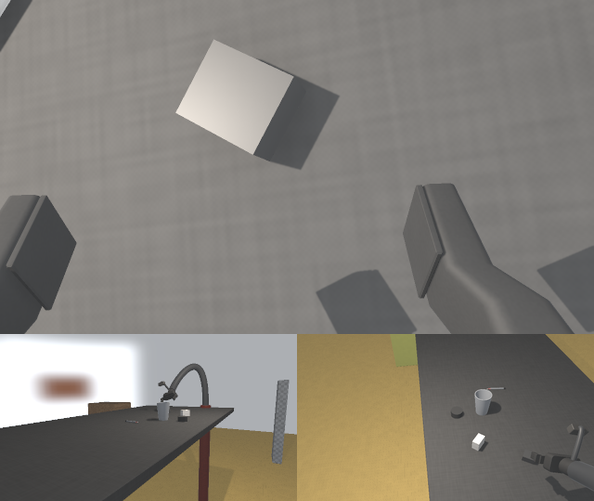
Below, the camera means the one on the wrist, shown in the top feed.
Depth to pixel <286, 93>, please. 18.0 cm.
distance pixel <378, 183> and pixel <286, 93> 5.4 cm.
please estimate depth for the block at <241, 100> 18.3 cm.
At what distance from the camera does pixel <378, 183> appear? 18.5 cm.
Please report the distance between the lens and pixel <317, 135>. 19.5 cm.
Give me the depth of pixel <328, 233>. 18.8 cm.
